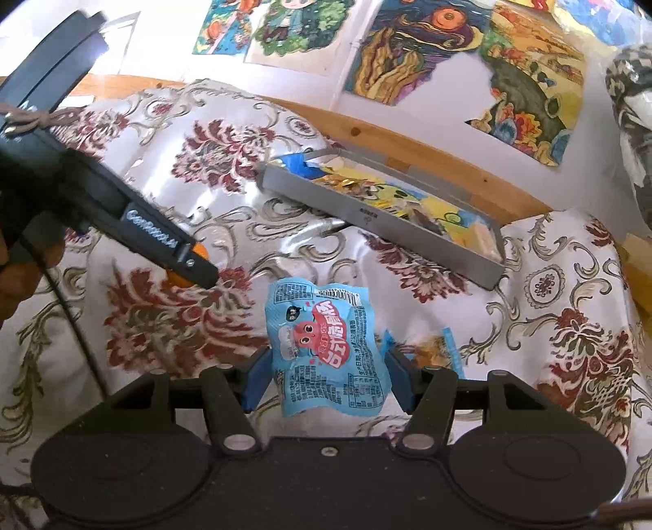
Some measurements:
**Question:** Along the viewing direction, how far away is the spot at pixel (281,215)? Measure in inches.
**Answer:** about 16.3 inches

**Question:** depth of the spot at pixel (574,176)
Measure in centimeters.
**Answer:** about 49.6 centimeters

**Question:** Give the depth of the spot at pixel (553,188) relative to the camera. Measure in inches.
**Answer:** about 20.8 inches

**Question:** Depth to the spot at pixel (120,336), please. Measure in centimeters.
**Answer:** about 16.7 centimeters

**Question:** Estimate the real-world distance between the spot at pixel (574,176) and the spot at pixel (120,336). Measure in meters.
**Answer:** about 0.818 meters

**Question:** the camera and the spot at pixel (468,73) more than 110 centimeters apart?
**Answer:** no

